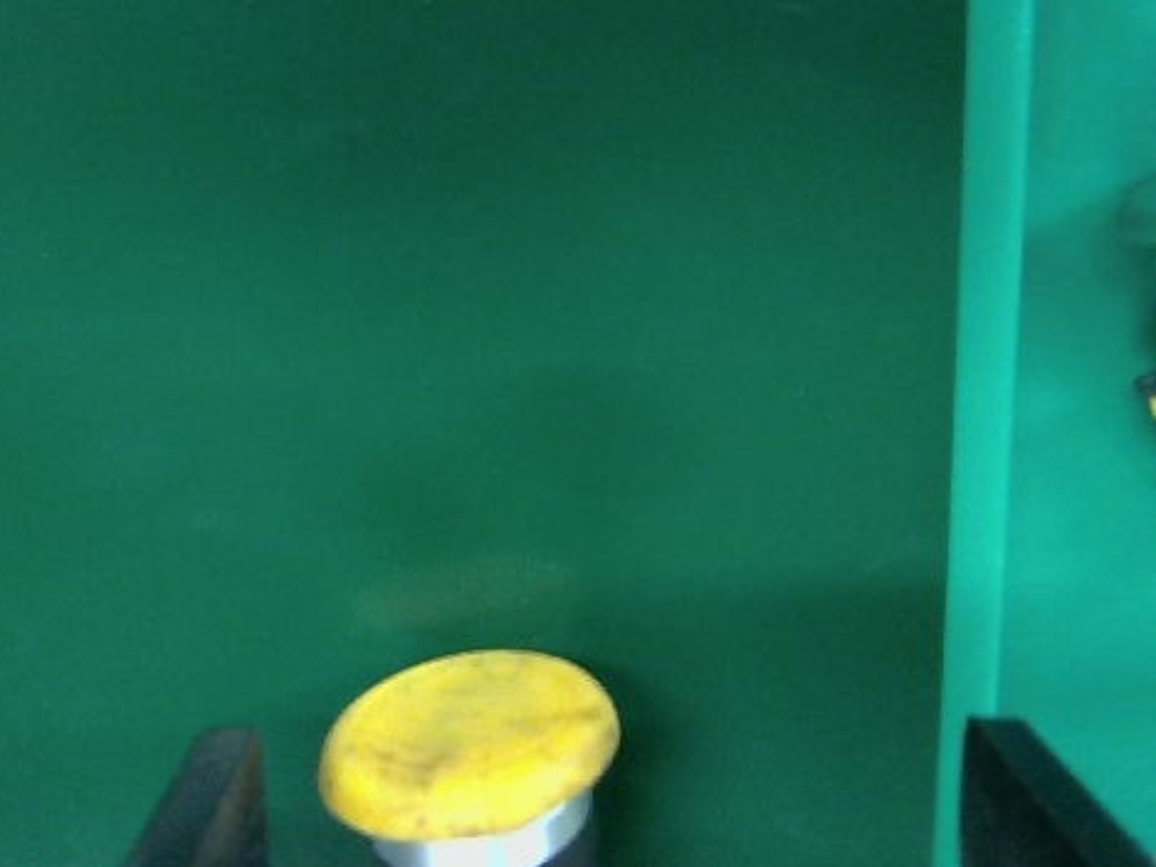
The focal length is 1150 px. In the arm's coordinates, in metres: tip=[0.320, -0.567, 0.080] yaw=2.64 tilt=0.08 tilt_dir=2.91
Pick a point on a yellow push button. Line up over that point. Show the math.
Yellow push button: pixel (468, 744)
Where the gripper would land: (605, 749)
Gap right in the picture ≈ -0.020 m
Gap up in the picture ≈ 0.005 m
Picture right, in the arm's axes = (cos(yaw), sin(yaw)) = (cos(2.64), sin(2.64)) = (-0.877, 0.481)
Picture up, in the arm's axes = (-sin(yaw), cos(yaw)) = (-0.481, -0.877)
Move = gap right · picture right + gap up · picture up = -0.020 · (-0.877, 0.481) + 0.005 · (-0.481, -0.877) = (0.015, -0.014) m
Target = tip + move = (0.320, -0.567) + (0.015, -0.014) = (0.335, -0.581) m
Length of the move = √(0.015² + (-0.014)²) = 0.021 m
Lined up already (within 0.02 m)? 0.021 ≥ 0.02, so no
